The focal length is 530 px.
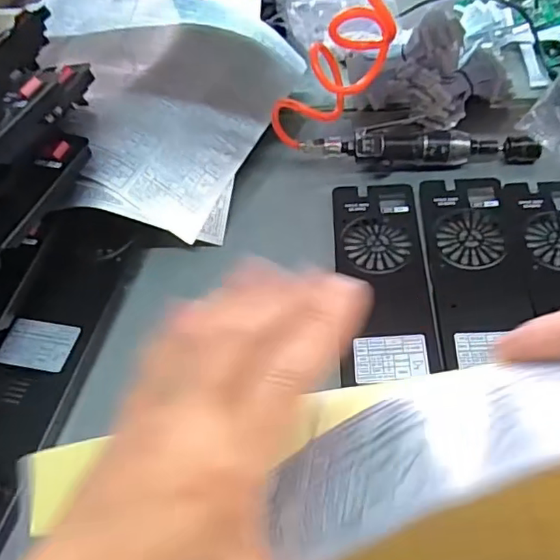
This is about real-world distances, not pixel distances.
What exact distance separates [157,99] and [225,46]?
0.14 m

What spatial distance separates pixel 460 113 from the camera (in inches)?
26.67

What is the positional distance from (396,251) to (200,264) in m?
0.22

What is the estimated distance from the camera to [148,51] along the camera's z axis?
2.392 ft

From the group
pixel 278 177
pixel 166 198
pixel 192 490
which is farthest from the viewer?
pixel 278 177

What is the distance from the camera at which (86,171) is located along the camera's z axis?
59.4cm

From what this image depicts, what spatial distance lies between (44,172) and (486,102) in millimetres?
567

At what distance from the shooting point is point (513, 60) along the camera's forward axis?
31.43 inches

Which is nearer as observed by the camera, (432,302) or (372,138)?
(432,302)

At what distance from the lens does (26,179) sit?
57.6 cm

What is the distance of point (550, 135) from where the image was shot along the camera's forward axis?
0.63 meters

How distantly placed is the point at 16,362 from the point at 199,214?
0.789 ft

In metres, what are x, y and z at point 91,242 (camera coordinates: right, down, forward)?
(-0.198, -0.037, 0.614)

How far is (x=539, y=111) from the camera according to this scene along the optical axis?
2.115 feet

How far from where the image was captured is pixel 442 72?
0.70m

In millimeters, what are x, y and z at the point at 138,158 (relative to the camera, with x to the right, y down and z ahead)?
(-148, -128, 623)

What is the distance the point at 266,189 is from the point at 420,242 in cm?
20.6

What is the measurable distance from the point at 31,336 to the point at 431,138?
49.1cm

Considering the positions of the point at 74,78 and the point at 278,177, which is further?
the point at 278,177

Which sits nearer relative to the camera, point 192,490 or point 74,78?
point 192,490

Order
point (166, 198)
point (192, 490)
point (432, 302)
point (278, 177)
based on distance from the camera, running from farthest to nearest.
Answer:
1. point (278, 177)
2. point (166, 198)
3. point (432, 302)
4. point (192, 490)

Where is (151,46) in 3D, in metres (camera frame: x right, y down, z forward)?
(-0.153, -0.286, 0.731)

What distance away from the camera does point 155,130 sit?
0.65 metres
